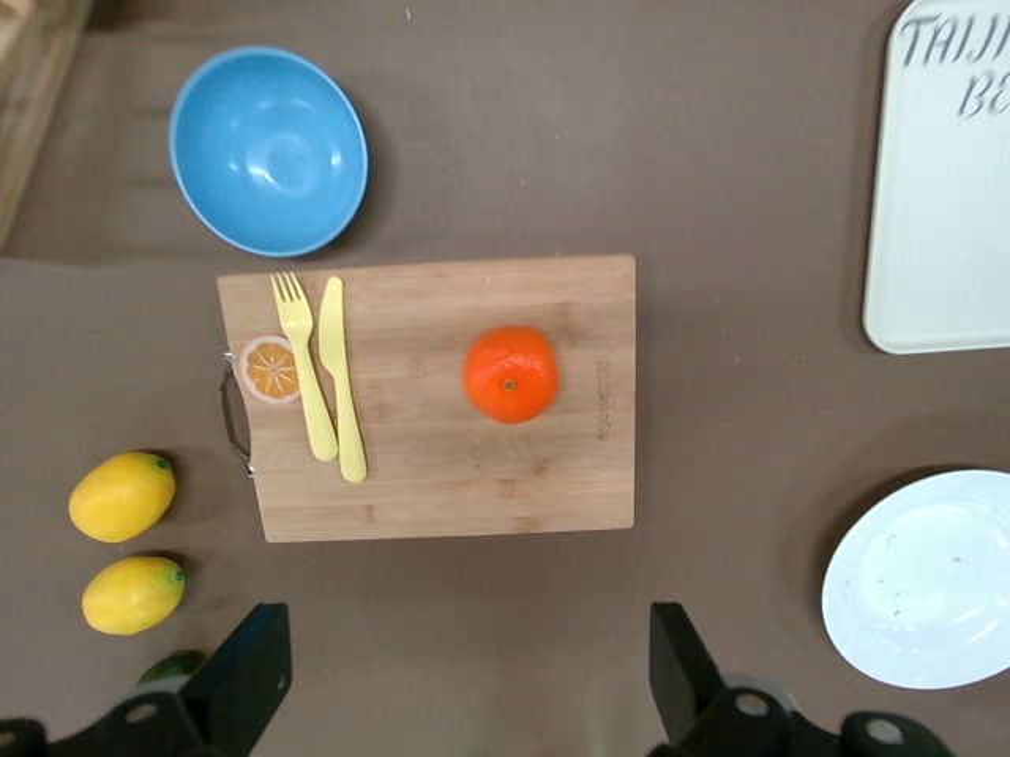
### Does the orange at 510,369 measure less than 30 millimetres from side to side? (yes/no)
no

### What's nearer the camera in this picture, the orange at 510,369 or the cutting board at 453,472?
Closer: the orange

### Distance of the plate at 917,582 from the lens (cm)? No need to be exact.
That's 57 centimetres.

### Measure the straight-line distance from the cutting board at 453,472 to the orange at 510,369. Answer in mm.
approx 132 millimetres

